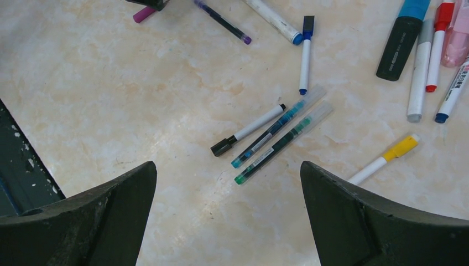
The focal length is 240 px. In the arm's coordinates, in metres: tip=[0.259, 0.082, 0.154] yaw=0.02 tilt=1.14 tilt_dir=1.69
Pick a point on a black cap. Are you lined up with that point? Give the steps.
Black cap: pixel (222, 147)
Spot straight below the gripper: (254, 182)
Gap right in the picture ≈ -0.037 m
Gap up in the picture ≈ 0.042 m
Picture right, in the arm's axes = (cos(yaw), sin(yaw)) = (cos(0.02), sin(0.02)) = (1.000, 0.020)
Picture up, in the arm's axes = (-sin(yaw), cos(yaw)) = (-0.020, 1.000)
Move = gap right · picture right + gap up · picture up = -0.037 · (1.000, 0.020) + 0.042 · (-0.020, 1.000) = (-0.038, 0.041) m
Target = tip + move = (0.259, 0.082) + (-0.038, 0.041) = (0.221, 0.123) m
Distance to move = √((-0.038)² + 0.041²) = 0.056 m
Lined up (within 0.02 m)? 0.056 ≥ 0.02, so no
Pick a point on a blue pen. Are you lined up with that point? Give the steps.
Blue pen: pixel (308, 100)
Spot straight below the gripper: (254, 182)
Gap right in the picture ≈ 0.068 m
Gap up in the picture ≈ 0.096 m
Picture right, in the arm's axes = (cos(yaw), sin(yaw)) = (cos(0.02), sin(0.02)) = (1.000, 0.020)
Picture up, in the arm's axes = (-sin(yaw), cos(yaw)) = (-0.020, 1.000)
Move = gap right · picture right + gap up · picture up = 0.068 · (1.000, 0.020) + 0.096 · (-0.020, 1.000) = (0.066, 0.097) m
Target = tip + move = (0.259, 0.082) + (0.066, 0.097) = (0.325, 0.179) m
Distance to move = √(0.066² + 0.097²) = 0.117 m
Lined up (within 0.02 m)? 0.117 ≥ 0.02, so no
